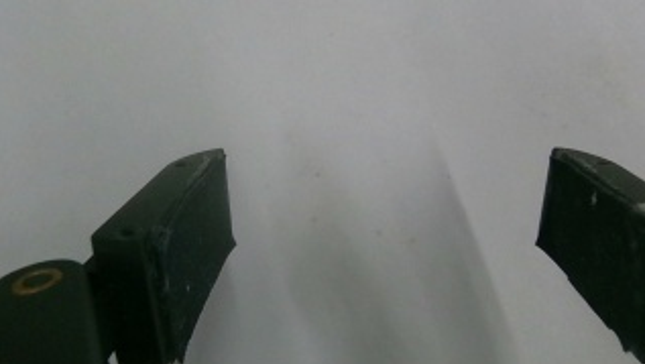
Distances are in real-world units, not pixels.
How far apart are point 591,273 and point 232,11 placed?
0.418 feet

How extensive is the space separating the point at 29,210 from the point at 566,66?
0.172 m

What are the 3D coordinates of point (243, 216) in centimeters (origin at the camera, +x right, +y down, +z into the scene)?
(-2.2, 1.0, 12.9)

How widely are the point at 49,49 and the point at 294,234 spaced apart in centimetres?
9.6

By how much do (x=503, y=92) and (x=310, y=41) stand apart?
6.6 centimetres

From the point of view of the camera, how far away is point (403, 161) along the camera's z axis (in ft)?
0.439

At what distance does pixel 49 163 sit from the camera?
13.3 cm

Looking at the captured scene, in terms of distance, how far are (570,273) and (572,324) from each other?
0.156ft

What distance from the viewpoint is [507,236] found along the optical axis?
0.128 metres

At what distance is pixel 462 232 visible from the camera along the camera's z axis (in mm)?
128

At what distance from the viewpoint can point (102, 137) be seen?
0.445 feet

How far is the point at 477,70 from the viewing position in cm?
14.2

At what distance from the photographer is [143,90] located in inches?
5.48

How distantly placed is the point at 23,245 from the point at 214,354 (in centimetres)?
6.0

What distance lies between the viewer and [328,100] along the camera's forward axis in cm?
13.9

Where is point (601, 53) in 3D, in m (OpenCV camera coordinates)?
(0.098, -0.045, 0.144)

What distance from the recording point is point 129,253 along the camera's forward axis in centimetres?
6.8

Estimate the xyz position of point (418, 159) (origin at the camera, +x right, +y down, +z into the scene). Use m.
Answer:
(0.030, -0.007, 0.134)

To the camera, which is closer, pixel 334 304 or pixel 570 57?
pixel 334 304

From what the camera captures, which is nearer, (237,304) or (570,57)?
(237,304)
